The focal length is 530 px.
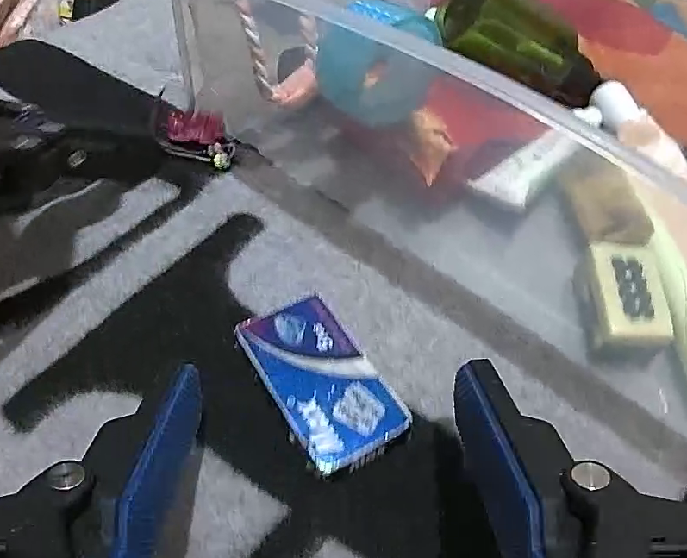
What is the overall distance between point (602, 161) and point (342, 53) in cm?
6.9

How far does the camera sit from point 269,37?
0.457ft

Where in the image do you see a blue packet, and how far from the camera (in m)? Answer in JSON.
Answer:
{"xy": [324, 392], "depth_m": 0.134}

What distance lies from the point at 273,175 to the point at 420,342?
0.271 feet

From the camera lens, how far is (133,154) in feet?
0.56

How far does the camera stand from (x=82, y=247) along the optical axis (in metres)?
0.17

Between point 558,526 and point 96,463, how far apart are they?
0.244 ft

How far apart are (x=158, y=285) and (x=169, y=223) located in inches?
1.03

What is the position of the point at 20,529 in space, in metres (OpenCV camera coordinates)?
(-0.047, 0.038, 0.062)

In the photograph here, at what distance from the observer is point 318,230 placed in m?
0.18

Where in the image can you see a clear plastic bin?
(634,184)

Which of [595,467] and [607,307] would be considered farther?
[607,307]

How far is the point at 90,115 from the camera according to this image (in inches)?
8.14

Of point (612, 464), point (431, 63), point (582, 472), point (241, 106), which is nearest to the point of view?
point (582, 472)

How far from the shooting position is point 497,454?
3.54 inches

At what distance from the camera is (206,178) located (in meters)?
0.19

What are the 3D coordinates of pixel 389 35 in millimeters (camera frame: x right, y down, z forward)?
(11, -58, 118)

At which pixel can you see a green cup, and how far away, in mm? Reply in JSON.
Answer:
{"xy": [506, 31], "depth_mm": 188}

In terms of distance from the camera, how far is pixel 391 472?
13.1 cm

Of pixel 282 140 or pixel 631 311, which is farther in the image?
pixel 282 140
